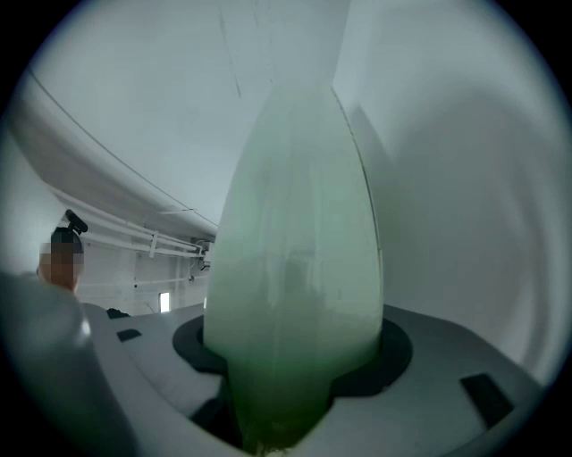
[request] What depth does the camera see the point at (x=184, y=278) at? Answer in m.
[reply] 2.856 m
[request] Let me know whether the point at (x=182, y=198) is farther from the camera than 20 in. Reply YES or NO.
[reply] YES
